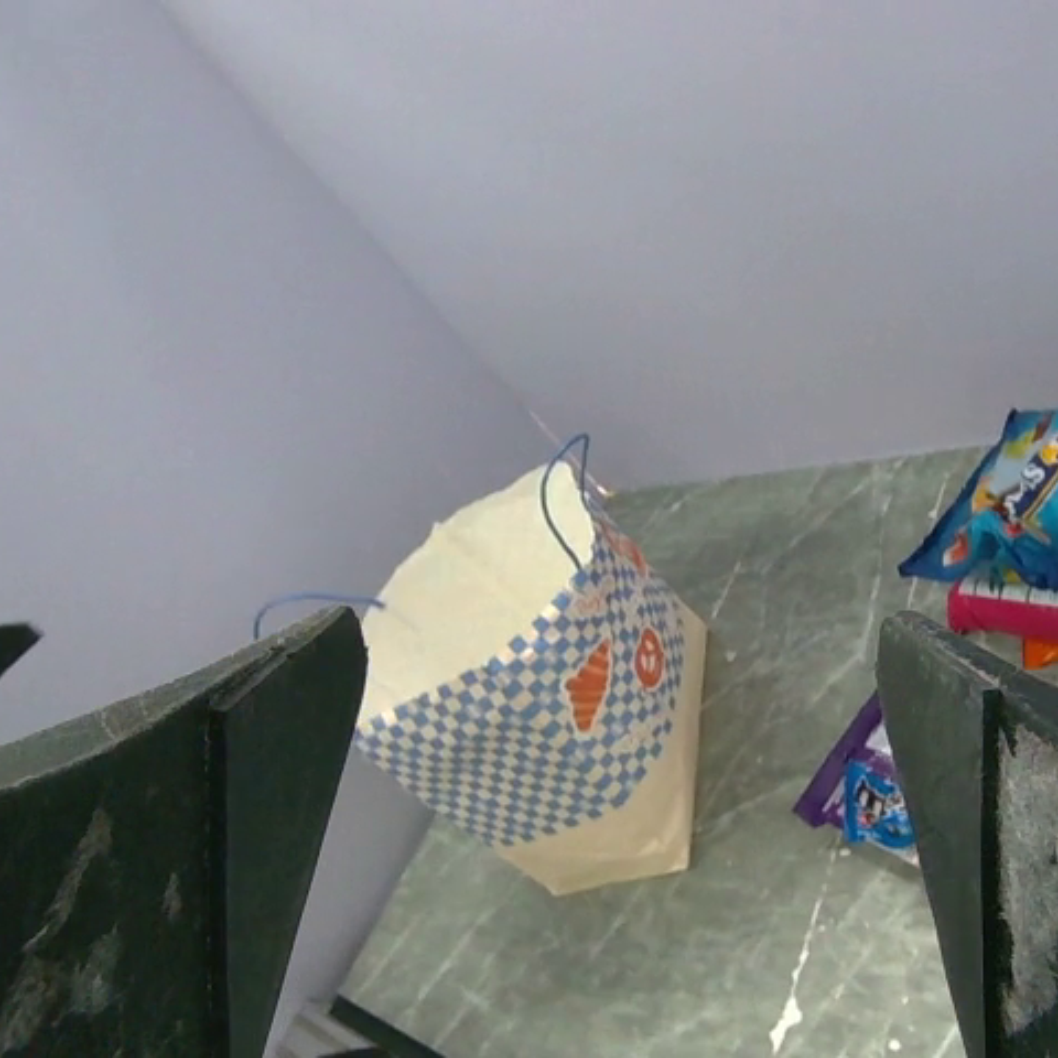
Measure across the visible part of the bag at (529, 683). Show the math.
Real span ≈ 38.1 cm
Edges: (419, 552), (684, 867)
Span in the image = sqrt((684 - 419)^2 + (867 - 552)^2) = 412 px
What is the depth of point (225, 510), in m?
0.881
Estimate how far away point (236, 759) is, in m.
0.102
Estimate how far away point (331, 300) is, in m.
0.987
